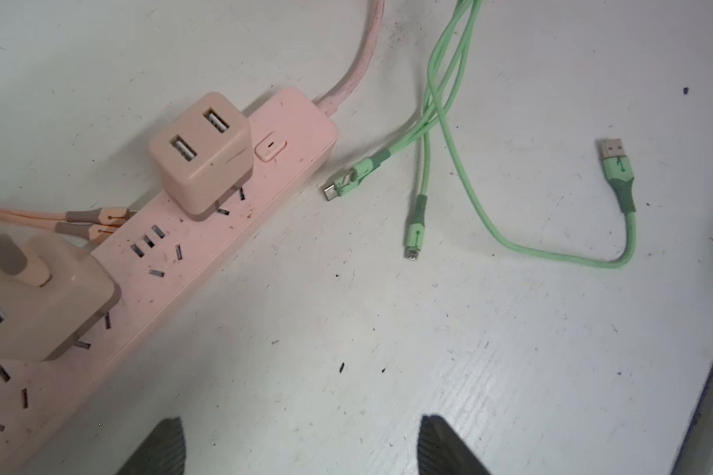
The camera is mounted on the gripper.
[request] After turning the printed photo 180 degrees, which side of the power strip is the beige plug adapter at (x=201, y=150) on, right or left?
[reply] left
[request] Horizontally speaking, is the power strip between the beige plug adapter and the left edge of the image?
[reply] yes
